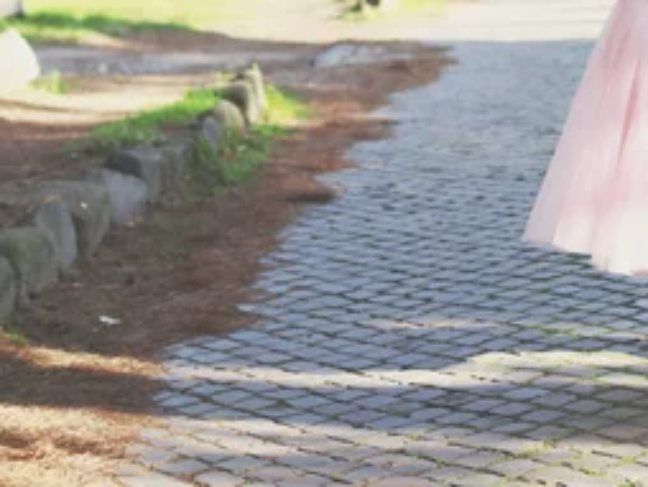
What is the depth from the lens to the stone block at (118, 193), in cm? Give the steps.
Edges: (100, 169), (130, 224)
True size across the view ≈ 27.5 cm
Apparent size = √((130 - 100)² + (224 - 169)²) = 63 px
Focal length ≈ 2040 px
Depth = focal length × true size / apparent size = 2040 × 27.5 / 63 = 890.5 cm
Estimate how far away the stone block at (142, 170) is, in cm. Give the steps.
Edges: (113, 152), (165, 191)
True size across the view ≈ 29.8 cm
Apparent size = √((165 - 113)² + (191 - 152)²) = 65 px
Depth = focal length × true size / apparent size = 2040 × 29.8 / 65 = 935.3 cm
